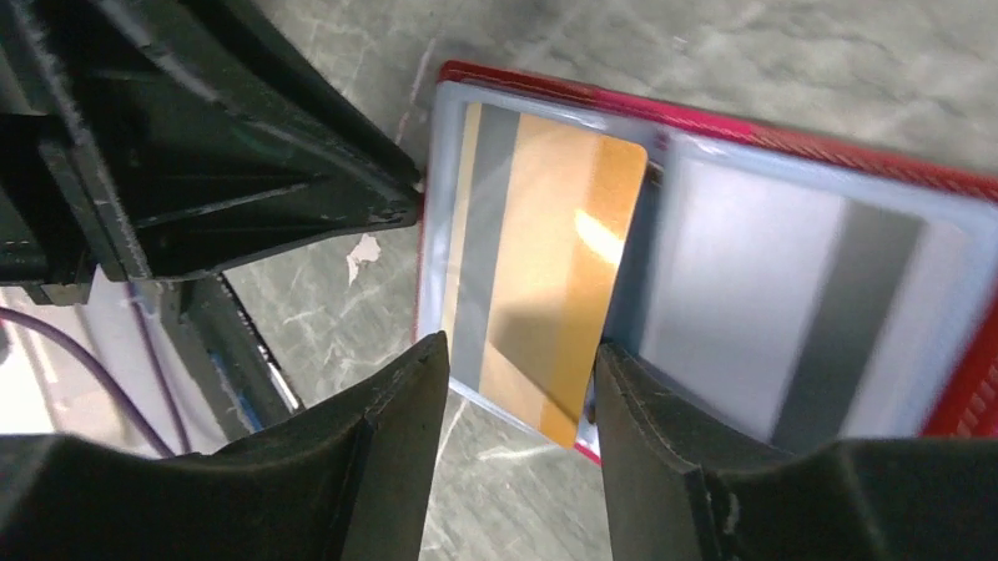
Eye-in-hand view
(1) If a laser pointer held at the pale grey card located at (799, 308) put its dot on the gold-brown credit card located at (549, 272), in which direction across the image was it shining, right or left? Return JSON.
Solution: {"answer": "left"}
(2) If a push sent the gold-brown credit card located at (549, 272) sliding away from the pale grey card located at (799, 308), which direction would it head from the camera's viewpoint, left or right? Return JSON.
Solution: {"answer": "left"}
